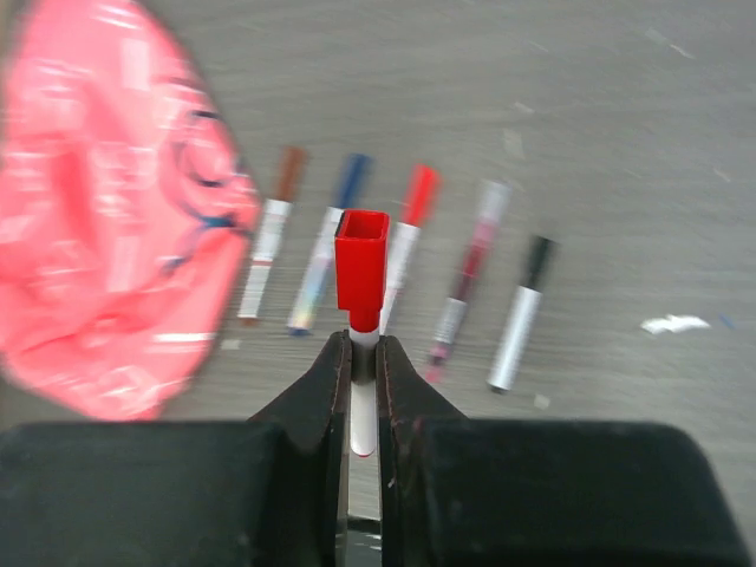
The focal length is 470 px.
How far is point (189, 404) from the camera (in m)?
0.379
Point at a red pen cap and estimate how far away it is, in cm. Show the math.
Location: (363, 229)
Opposite edges: (336, 269), (385, 272)
Size in pixels = sqrt((385 - 336)**2 + (272 - 269)**2) = 49 px
Actual size ~ 1.2 cm
Depth = focal length * actual size / size in pixels = 470 * 1.2 / 49 = 11.5 cm
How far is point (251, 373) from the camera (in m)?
0.363
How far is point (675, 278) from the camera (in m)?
0.277
